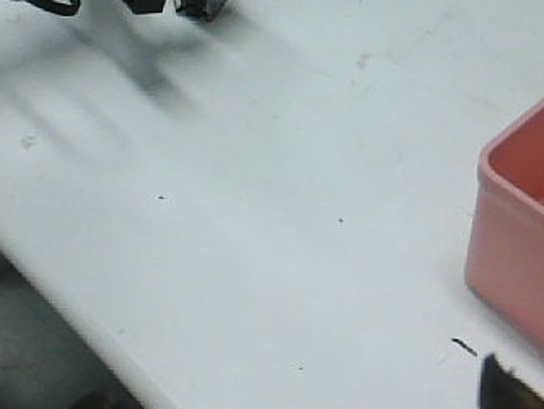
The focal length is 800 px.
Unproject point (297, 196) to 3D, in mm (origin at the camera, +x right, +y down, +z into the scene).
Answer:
(15, -5, 477)

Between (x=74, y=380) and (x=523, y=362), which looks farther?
(x=74, y=380)

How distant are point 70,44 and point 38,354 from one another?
752 mm

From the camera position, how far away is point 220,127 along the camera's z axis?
509 mm

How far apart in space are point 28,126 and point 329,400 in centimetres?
25.8

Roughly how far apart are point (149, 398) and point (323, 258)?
4.83 inches

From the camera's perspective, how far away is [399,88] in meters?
0.53

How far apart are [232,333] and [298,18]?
0.822 feet

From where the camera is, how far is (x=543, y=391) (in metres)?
0.40

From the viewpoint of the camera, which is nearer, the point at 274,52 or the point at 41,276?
the point at 41,276

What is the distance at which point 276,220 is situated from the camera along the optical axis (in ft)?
1.53

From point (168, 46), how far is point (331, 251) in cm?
19.7

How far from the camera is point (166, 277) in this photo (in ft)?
1.45

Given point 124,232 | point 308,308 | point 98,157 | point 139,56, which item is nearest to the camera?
point 308,308

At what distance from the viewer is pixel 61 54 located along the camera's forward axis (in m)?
0.55

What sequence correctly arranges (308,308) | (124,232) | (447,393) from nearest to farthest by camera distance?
1. (447,393)
2. (308,308)
3. (124,232)

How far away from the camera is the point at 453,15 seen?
1.875 ft

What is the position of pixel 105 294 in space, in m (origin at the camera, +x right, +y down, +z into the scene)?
(-0.091, 0.049, 0.437)

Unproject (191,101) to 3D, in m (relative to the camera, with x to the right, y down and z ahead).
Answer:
(-0.052, -0.066, 0.522)

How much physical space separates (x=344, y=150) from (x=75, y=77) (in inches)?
7.27

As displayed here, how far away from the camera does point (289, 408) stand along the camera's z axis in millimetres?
398

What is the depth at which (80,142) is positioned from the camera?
1.644 feet
